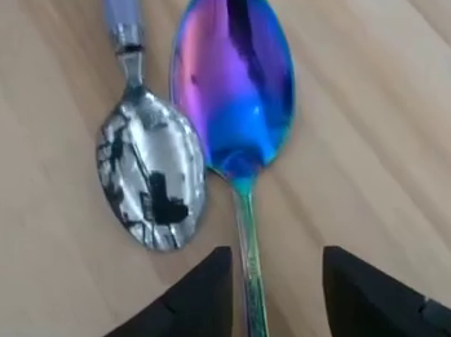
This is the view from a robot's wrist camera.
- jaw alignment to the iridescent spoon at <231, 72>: left 1.5 centimeters, then up 4.3 centimeters
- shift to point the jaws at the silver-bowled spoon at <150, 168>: left 4.0 centimeters, then up 1.6 centimeters
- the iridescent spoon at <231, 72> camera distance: 13.9 centimeters
